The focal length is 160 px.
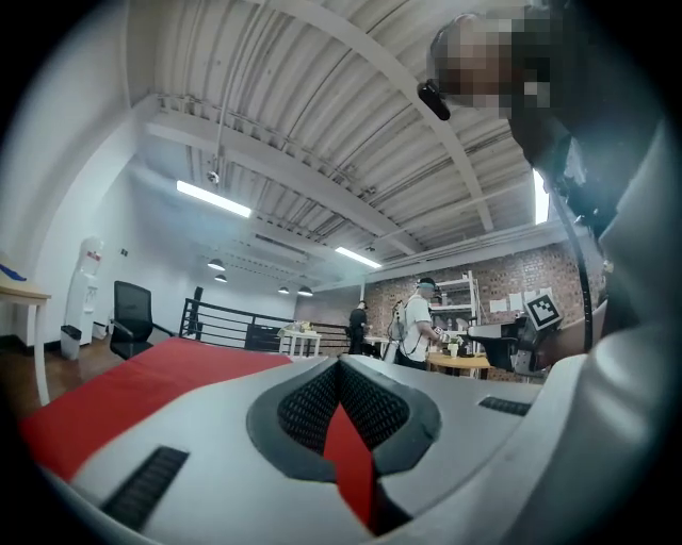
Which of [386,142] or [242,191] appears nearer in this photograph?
[386,142]

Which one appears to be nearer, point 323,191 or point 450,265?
point 323,191

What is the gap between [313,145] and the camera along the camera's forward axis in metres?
1.65

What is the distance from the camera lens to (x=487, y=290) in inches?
92.09

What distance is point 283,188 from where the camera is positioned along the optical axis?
2.40 metres

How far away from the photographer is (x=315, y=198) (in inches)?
83.25

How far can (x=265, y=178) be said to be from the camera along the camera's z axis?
7.165 ft

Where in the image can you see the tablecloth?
(137,382)

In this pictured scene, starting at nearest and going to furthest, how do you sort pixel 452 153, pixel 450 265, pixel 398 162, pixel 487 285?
pixel 452 153
pixel 398 162
pixel 487 285
pixel 450 265

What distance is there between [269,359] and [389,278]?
147.96 inches

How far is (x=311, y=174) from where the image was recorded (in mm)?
1967

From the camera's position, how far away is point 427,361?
57.25 inches

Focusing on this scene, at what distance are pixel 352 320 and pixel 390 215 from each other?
241.7 centimetres

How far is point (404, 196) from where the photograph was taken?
89.32 inches

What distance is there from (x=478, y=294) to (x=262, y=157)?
4057 mm

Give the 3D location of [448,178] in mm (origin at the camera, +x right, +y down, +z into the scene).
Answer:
(1476, -1265, 1775)

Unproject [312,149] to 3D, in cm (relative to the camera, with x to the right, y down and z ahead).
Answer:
(-33.7, -150.9, 170.9)

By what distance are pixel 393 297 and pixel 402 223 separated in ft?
6.41
